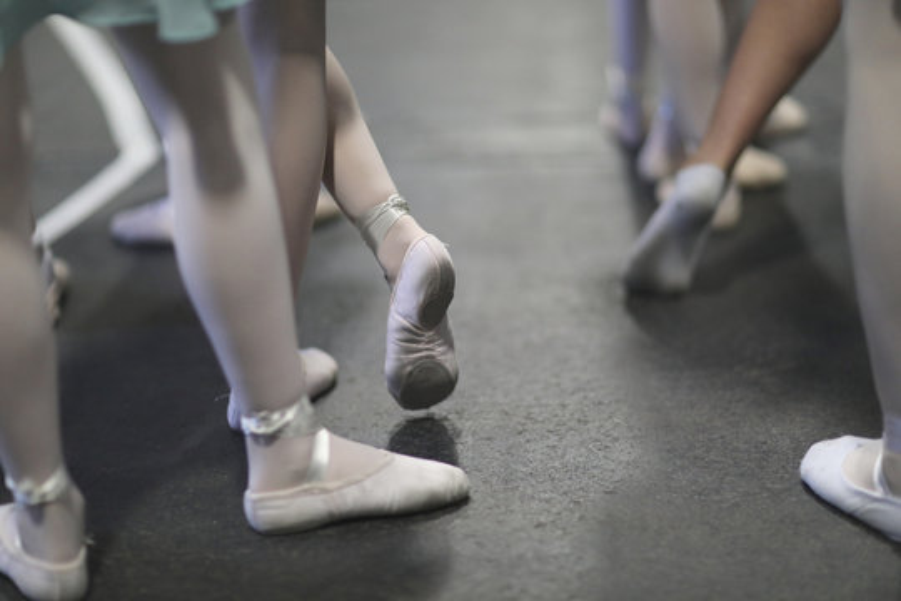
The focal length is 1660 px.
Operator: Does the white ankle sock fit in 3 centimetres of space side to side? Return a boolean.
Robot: False
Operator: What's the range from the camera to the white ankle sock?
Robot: Approximately 193 centimetres
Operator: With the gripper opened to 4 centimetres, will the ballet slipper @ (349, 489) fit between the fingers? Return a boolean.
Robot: False
